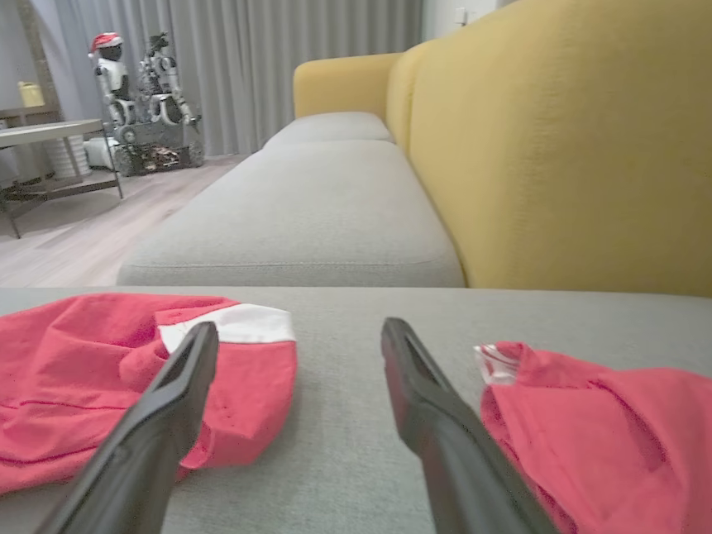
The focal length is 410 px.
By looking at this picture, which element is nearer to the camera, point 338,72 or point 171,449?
point 171,449

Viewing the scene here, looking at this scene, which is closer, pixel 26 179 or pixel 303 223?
pixel 303 223

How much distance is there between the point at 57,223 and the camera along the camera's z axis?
1934 mm

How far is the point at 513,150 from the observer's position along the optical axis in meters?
0.521

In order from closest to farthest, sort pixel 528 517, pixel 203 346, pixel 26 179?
pixel 528 517 < pixel 203 346 < pixel 26 179

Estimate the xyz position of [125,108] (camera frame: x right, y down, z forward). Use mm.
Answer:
(-1887, -1310, 3204)

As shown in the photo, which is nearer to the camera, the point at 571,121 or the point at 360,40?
the point at 571,121

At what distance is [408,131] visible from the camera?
159.3 cm

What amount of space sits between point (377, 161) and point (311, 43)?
276.0cm

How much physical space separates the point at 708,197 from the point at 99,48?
3.900 m

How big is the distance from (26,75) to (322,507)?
3881mm

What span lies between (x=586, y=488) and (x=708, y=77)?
45.9 cm

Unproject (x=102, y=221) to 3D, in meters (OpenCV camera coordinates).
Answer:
(-1.307, -0.245, 1.964)

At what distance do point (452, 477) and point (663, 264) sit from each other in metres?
0.568

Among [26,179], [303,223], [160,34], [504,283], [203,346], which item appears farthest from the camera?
[160,34]

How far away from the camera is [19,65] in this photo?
2.715 meters

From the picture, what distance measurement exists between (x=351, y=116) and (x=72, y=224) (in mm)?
1618

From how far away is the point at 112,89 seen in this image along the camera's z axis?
124.40 inches

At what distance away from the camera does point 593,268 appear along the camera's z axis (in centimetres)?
52.6

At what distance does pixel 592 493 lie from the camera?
17.0cm

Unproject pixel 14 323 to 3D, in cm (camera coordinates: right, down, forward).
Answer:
(-23.5, 3.8, 24.6)

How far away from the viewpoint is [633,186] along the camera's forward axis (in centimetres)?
48.7

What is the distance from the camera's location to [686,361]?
0.320 metres
